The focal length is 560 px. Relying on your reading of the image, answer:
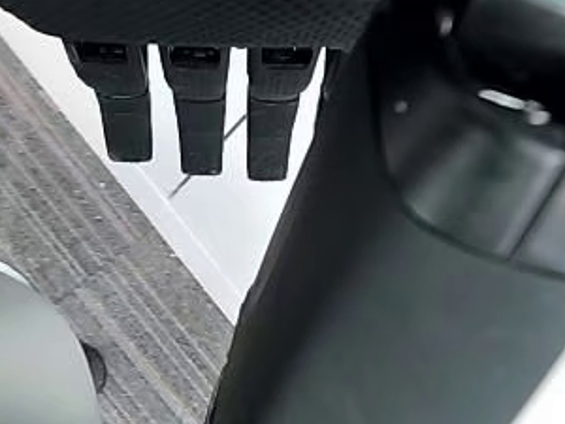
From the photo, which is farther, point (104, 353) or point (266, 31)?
point (104, 353)

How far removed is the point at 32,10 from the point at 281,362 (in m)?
0.055

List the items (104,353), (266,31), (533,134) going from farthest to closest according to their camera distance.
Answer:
1. (104,353)
2. (266,31)
3. (533,134)

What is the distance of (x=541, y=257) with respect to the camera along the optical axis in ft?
0.141

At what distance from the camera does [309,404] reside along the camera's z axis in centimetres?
5.3

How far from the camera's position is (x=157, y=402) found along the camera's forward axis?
1.983ft

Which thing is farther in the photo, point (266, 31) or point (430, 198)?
point (266, 31)

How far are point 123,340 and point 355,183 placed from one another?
605mm

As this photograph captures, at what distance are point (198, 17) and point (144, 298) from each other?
580 mm

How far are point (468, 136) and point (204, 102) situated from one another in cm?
10.0

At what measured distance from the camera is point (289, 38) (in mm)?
77

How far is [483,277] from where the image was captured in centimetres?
4.4

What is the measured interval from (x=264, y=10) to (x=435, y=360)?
0.150 ft

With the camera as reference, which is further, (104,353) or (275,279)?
(104,353)

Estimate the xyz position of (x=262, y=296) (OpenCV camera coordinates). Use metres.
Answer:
(-0.002, 0.008, 0.055)

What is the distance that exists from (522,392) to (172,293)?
0.607 metres

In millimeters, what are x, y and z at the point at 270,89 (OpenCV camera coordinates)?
(-3, -26, 119)

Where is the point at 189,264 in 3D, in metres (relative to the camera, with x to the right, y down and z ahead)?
(-0.105, 0.059, 0.629)

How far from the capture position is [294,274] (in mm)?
51

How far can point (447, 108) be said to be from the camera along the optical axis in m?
0.041

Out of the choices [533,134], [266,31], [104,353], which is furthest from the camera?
[104,353]

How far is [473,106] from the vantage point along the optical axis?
0.133 feet

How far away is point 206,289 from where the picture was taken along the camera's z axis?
25.09 inches
